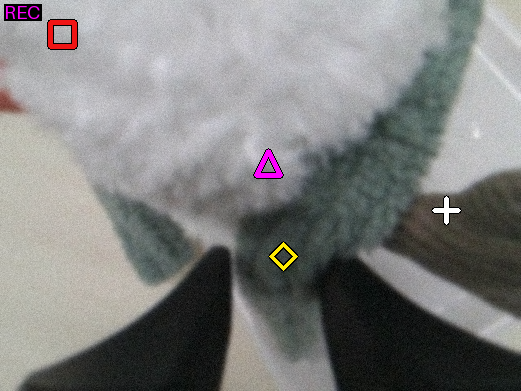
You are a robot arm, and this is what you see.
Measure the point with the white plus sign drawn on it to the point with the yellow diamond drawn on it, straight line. As the crow flies, the point with the white plus sign drawn on it to the point with the yellow diamond drawn on it is 1.6 inches.
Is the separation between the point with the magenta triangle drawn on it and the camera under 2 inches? No
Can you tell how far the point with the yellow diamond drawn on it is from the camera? From the lens, the point with the yellow diamond drawn on it is about 4.2 inches away.
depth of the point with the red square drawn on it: From where the picture was taken, the point with the red square drawn on it is about 2.5 inches away.
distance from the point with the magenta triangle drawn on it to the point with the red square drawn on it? The point with the magenta triangle drawn on it and the point with the red square drawn on it are 1.6 inches apart.
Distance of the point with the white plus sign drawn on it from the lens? The picture puts the point with the white plus sign drawn on it at a depth of 3.6 inches.
